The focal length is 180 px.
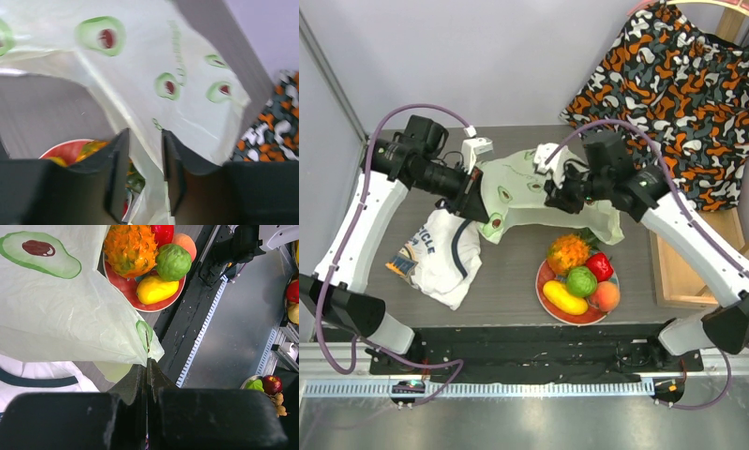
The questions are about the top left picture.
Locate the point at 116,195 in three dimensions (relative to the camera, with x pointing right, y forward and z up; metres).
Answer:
(-0.017, 0.092, -0.042)

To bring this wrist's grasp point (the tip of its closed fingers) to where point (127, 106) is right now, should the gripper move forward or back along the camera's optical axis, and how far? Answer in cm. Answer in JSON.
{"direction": "forward", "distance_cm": 7.2}

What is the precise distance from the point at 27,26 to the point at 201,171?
0.200 meters

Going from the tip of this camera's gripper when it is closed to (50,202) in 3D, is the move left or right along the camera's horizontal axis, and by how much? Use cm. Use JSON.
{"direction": "left", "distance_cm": 1.9}

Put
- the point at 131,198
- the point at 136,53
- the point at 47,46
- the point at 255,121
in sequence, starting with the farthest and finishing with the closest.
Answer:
the point at 255,121
the point at 131,198
the point at 136,53
the point at 47,46

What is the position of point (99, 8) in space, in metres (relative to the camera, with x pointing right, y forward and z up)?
(-0.060, 0.211, 0.120)

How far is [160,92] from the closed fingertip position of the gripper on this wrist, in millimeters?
132

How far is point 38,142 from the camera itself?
1.315ft

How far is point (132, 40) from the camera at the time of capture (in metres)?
0.249

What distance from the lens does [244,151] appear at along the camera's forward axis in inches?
19.25

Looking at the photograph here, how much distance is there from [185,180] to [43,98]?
0.440 meters

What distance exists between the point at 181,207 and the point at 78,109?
39.9 cm

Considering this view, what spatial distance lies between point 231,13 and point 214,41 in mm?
124

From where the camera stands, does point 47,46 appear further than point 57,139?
No

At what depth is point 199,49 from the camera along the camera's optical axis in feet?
1.225

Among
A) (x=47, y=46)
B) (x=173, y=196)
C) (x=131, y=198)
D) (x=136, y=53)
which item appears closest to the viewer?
(x=173, y=196)

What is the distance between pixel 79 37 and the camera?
0.650 ft

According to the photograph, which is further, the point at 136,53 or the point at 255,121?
the point at 255,121

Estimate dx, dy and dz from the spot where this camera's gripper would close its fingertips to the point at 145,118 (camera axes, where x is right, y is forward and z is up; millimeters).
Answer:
(-3, 88, 10)

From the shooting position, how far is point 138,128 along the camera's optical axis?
224 mm

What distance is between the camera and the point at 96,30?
0.209m

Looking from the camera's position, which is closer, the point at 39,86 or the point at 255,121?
the point at 39,86

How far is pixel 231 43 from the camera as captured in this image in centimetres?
54.9

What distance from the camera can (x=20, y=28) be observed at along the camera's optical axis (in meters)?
0.167

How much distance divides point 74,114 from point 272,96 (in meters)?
0.555

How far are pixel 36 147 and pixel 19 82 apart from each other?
0.155 meters

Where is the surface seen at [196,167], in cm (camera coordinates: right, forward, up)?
(1.9, 7.4, -2.2)
